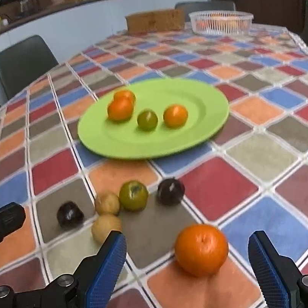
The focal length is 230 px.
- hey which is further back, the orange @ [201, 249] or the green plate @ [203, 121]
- the green plate
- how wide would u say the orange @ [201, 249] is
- 4.0 cm
